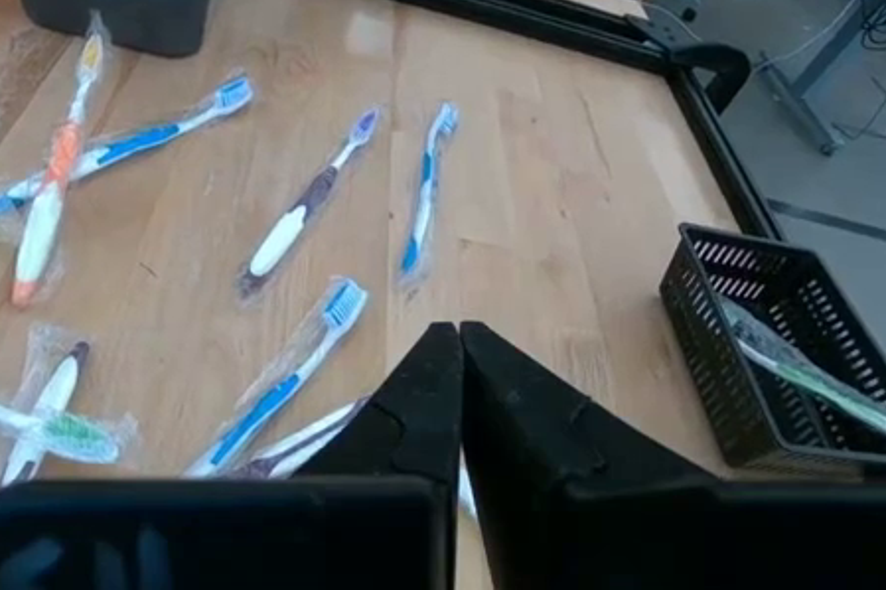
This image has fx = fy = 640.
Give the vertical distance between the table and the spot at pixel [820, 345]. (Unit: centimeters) 2.7
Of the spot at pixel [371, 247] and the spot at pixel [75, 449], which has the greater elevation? spot at pixel [75, 449]
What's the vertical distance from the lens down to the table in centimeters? 28.2
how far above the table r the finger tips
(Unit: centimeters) 19.7
